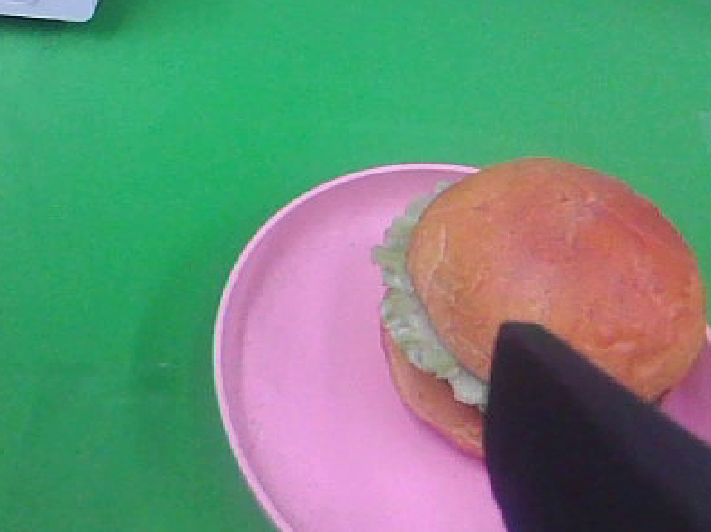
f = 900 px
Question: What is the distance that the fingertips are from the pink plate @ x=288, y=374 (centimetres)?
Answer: Something like 27.0 cm.

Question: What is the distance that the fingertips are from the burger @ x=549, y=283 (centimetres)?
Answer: Something like 22.1 cm.

